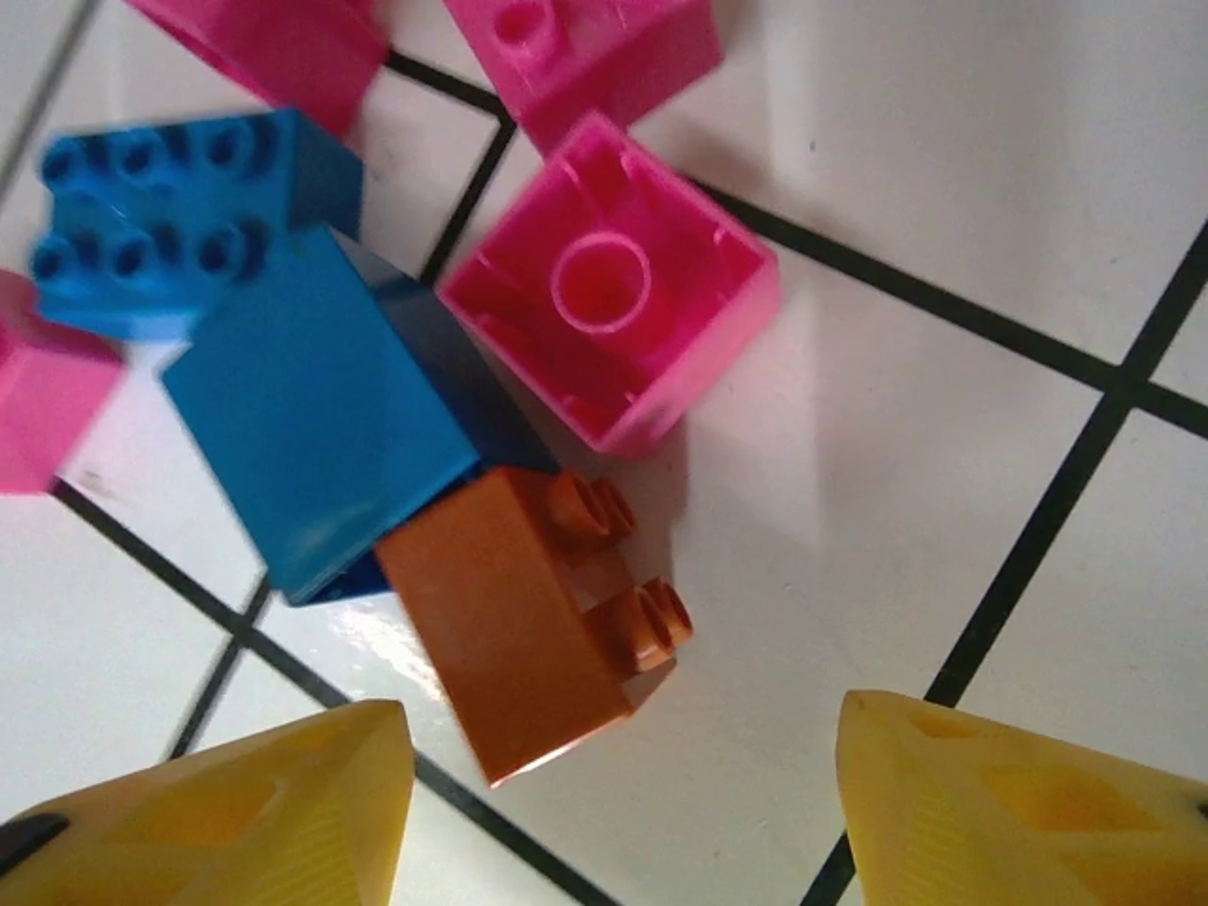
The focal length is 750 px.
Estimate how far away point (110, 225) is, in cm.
12.0
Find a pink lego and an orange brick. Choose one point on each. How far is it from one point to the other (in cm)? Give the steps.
Pink lego: pixel (618, 291), depth ≈ 10.1 cm
Orange brick: pixel (548, 642), depth ≈ 8.2 cm
Difference in the image plane ≈ 4.4 cm
Depth difference = 10.1 - 8.2 = 1.9 cm
Distance = √(difference in the image plane² + depth difference²) = √(4.4² + 1.9²) = 4.8 cm
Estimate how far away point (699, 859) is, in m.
0.106
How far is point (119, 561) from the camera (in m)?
0.137
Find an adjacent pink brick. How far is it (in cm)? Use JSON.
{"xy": [61, 372], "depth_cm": 13.0}
